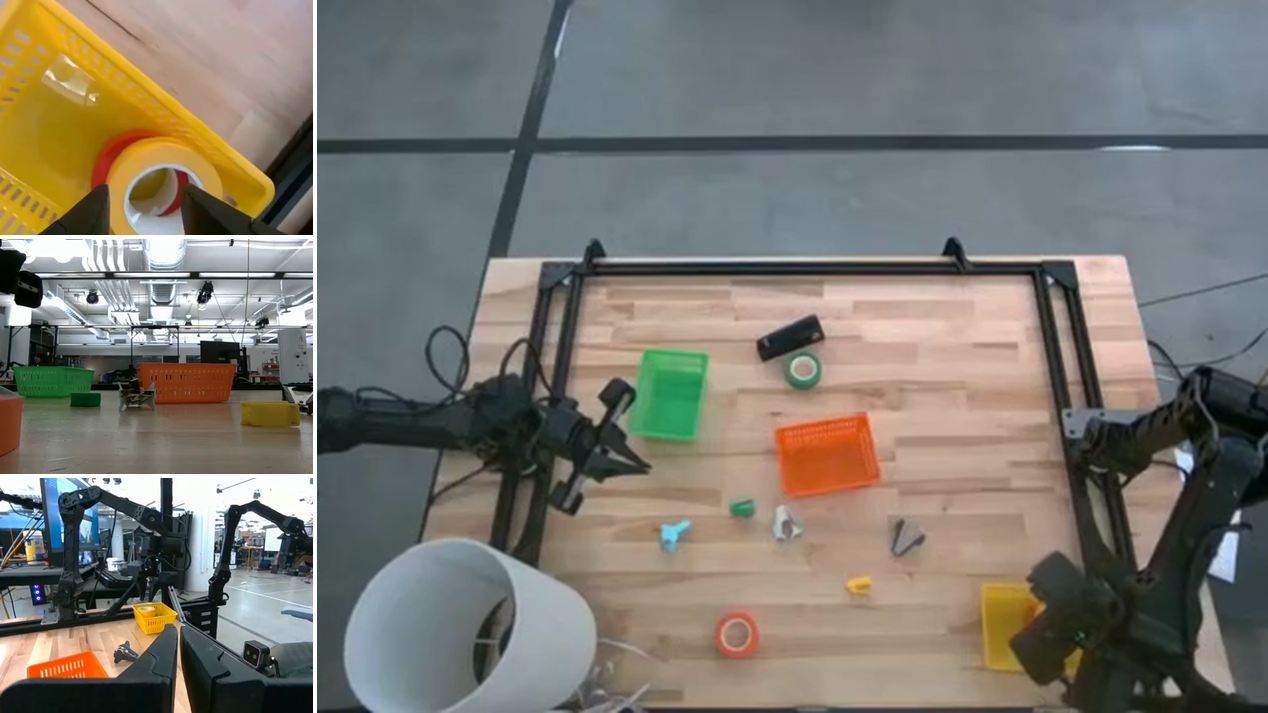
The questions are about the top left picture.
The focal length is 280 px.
[request] Is the tool tip left of the yellow tape near (162, 201)? Yes or no?
[reply] Yes.
[request] Need to know: does aligning with the yellow bin near (23, 153) require a leftward move of the jaws? Yes or no?
[reply] Yes.
[request] Project the fingertip-to-yellow bin near (23, 153) vector onto the approach axis: how long is it? Report lengths in centimetres. Roughly is fine.
[reply] 8 cm.
[request] With 9.1 cm more along my pointing direction, would I still be short of the yellow tape near (162, 201)? Yes or no?
[reply] No.
[request] in my own camera frame should I move up or down so I'm pointing straight at the yellow tape near (162, 201)
[reply] Down.
